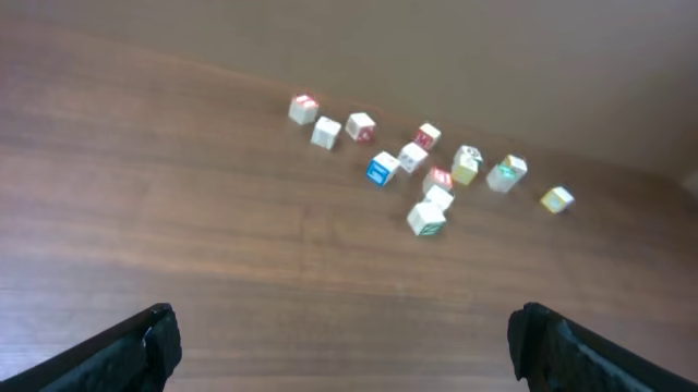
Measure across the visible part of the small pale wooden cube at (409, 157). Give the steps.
True span ≈ 4.0 cm
Endpoints: (401, 166), (420, 147)
Span in pixels = √((420 - 401)² + (166 - 147)²) = 27 px
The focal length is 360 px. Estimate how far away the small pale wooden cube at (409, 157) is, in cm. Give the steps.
Depth = focal length · true span / span in pixels = 360 · 4.0 / 27 = 53.3 cm
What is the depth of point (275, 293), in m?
0.329
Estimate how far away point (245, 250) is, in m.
0.349
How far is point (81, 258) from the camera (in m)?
0.294
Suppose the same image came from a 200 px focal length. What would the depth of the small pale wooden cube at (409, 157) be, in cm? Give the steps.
Depth = focal length · true span / span in pixels = 200 · 4.0 / 27 = 29.6 cm
